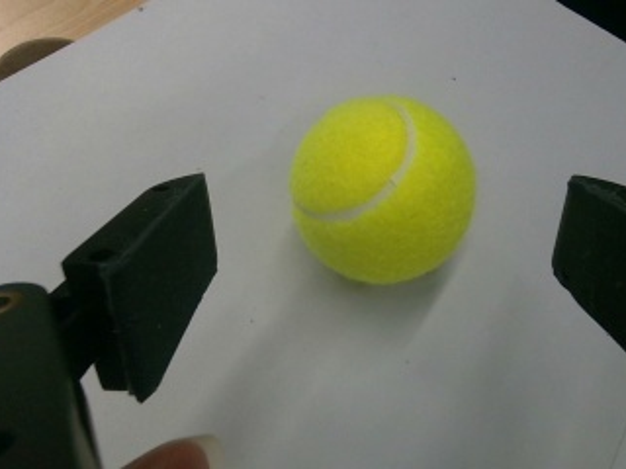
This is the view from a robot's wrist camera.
width of the tennis ball: 60mm
depth of the tennis ball: 124mm
